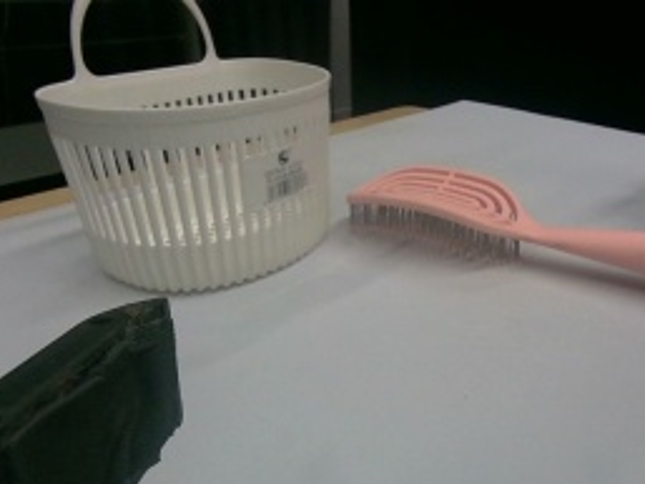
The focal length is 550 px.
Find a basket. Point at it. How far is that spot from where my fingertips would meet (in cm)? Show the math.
Where the fingertips would meet: pixel (440, 337), depth ≈ 11.4 cm
Basket: pixel (189, 176), depth ≈ 26.6 cm
Forward = object depth - fingertip depth = 26.6 - 11.4 = 15.2 cm
Right of the fingertips ≈ -11.0 cm
Down from the fingertips ≈ -6.8 cm
Straight-line distance = √(forward² + right² + down²) = √(15.2² + (-11.0)² + (-6.8)²) = 20.0 cm
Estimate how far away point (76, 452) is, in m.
0.063
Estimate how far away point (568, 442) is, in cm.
21.4
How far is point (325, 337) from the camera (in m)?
0.272
